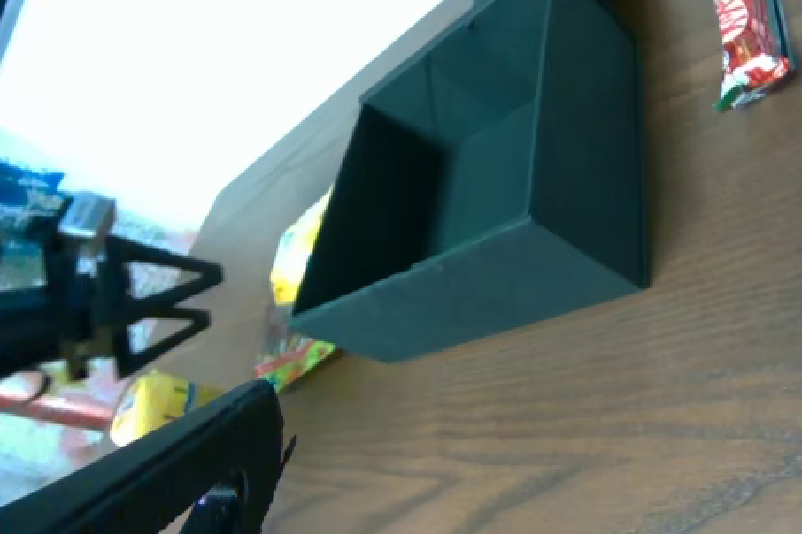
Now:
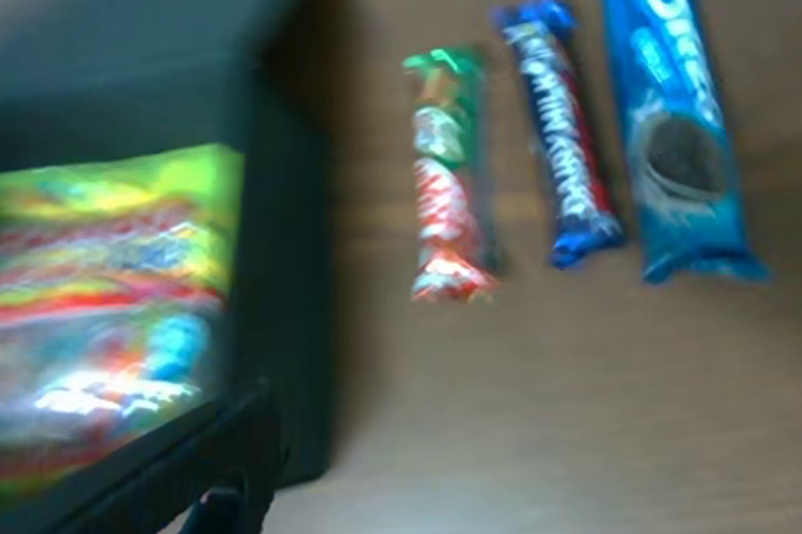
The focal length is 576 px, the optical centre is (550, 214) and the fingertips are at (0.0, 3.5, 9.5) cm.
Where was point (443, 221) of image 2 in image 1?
[738, 28]
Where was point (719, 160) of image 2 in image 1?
out of view
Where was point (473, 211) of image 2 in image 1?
[766, 23]
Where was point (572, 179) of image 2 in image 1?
out of view
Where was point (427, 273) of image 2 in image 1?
[728, 78]
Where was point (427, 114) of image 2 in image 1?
out of view
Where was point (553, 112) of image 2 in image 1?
out of view
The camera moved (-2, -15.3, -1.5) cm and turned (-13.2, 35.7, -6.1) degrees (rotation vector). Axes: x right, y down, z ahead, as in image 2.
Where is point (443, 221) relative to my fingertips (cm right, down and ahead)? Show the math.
Same point in image 1: (738, 28)
Lens distortion: small
Corrected for the turn = (738, 28) rotated by (13.2, -35.7, 6.1) degrees = (395, -129)
Disparity in y = -129 - 221 = -350 px
Pixels from centre = -129 - 214 = -343 px
Depth = (focal length * move down - pixels from centre * move ahead) / disparity = (576 * (-15.3) - (-343) * (-1.5)) / (-350) = (-8812.8 - 514.5) / (-350) = -9327.3 / (-350) = 26.6 cm
Right of the camera = (x - centre x) * depth / focal length = (443 - 550) * 26.6 / 576 = -4.9 cm
Down from the camera = (y - centre y) * depth / focal length = (221 - 214) * 26.6 / 576 = 0.3 cm
Offset = (right, down, depth) - fingertips = (-4.9, 0.3, 26.6) - (0.0, 3.5, 9.5) = (-4.9, -3.2, 17.1) cm
Between the fingers? no
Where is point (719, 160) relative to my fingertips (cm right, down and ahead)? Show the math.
Same point in image 1: out of view, so can't triangulate
Estimated depth ≈ 24.5 cm
Right of the camera = (x - centre x) * depth / focal length = (719 - 550) * 24.5 / 576 = 7.2 cm
Down from the camera = (y - centre y) * depth / focal length = (160 - 214) * 24.5 / 576 = -2.3 cm
Offset = (right, down, depth) - fingertips = (7.2, -2.3, 24.5) - (0.0, 3.5, 9.5) = (7.2, -5.8, 15.0) cm
Between the fingers? no
